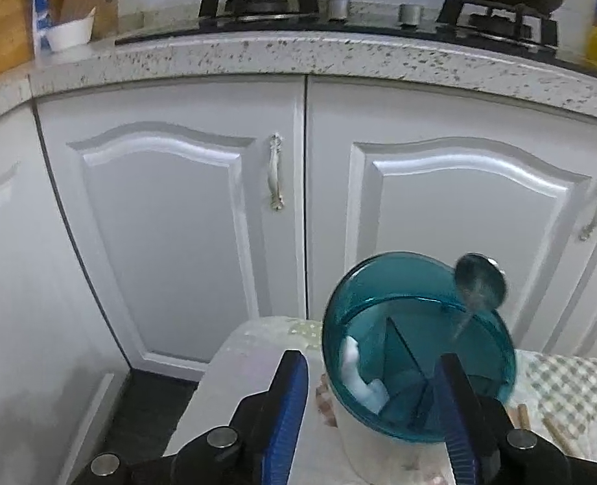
- distance from camera to the utensil holder near x=374, y=456?
a. 0.108m b. 0.152m c. 0.214m d. 0.301m
- c
- Would you say the metal spoon near x=481, y=282 or the speckled counter near x=374, y=54 is farther from the camera?
a. the speckled counter b. the metal spoon
- a
- The surface at x=109, y=406 vs the surface at x=64, y=375, which is nearer the lens?
a. the surface at x=109, y=406 b. the surface at x=64, y=375
- b
- How far is the surface at x=163, y=64 from where the picture was taken?
a. 0.436m b. 0.777m
- a
- Tell me the distance between the surface at x=526, y=93 and the metal spoon near x=481, y=282.
a. 0.276m b. 0.183m c. 0.121m d. 0.416m
- a
- Tell me which of the surface at x=222, y=264 and the surface at x=327, y=102 is more distant from the lens.
a. the surface at x=327, y=102 b. the surface at x=222, y=264
- b
- What's the range from the camera to the surface at x=526, y=93?
a. 0.653m b. 0.370m
- b
- Estimate the true distance between the surface at x=163, y=64 and the utensil holder near x=374, y=456.
a. 0.463m b. 0.743m
- a
